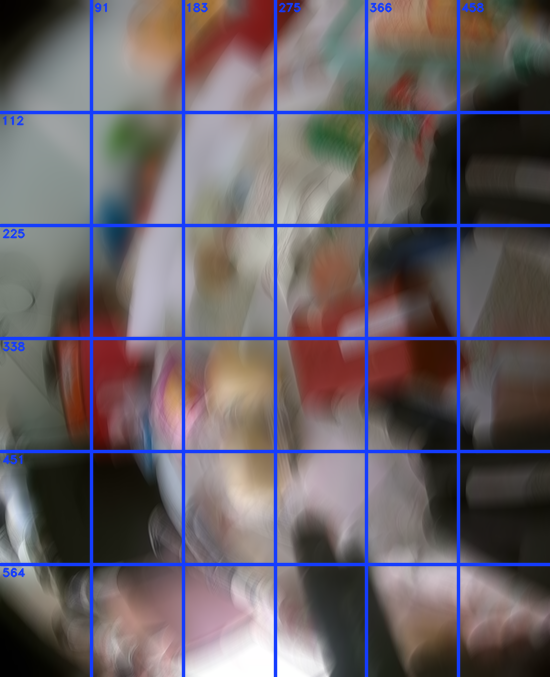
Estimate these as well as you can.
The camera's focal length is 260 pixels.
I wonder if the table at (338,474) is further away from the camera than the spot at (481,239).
yes
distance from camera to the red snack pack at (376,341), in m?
0.098
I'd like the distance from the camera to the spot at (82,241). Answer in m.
0.382
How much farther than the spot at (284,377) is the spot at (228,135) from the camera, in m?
0.028
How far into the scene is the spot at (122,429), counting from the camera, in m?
0.326
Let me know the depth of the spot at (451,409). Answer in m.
0.076
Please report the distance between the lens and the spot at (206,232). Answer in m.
0.201
